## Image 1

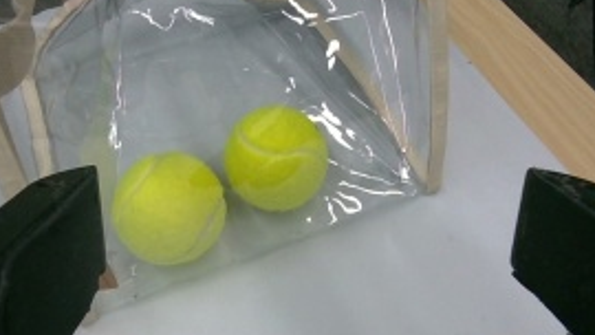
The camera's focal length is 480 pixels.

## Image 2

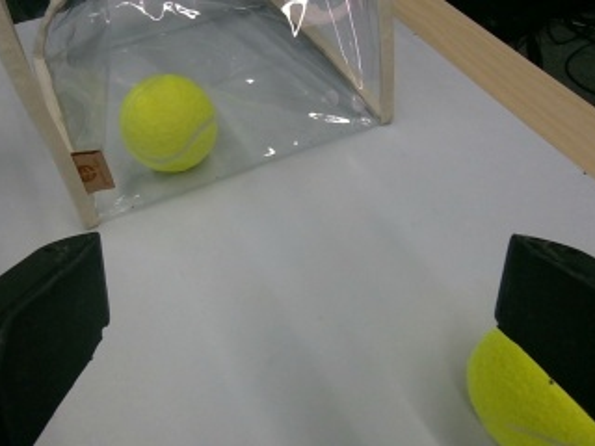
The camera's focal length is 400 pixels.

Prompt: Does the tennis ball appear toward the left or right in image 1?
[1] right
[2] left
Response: 2

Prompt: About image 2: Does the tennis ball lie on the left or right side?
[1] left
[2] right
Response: 1

